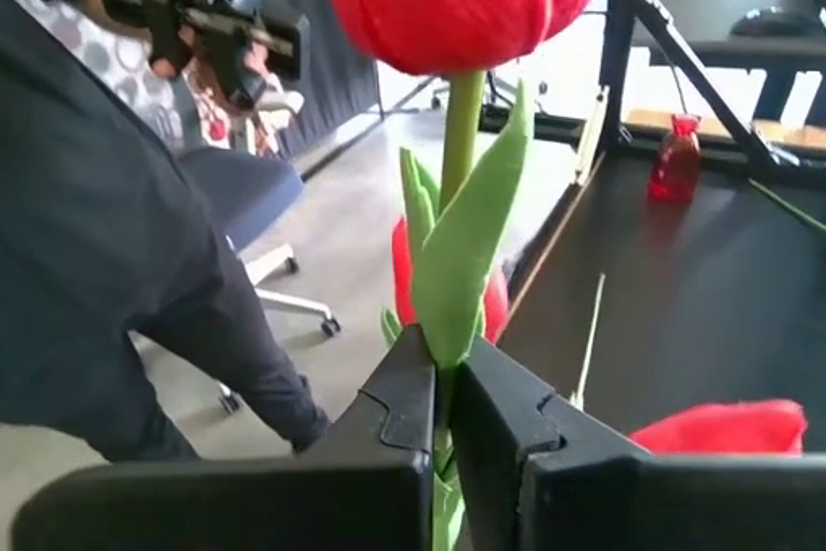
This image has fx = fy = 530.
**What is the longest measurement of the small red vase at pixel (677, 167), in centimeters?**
about 11.7 centimeters

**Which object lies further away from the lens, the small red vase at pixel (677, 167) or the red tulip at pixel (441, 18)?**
the small red vase

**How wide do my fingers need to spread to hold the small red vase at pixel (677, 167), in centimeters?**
about 5.3 centimeters

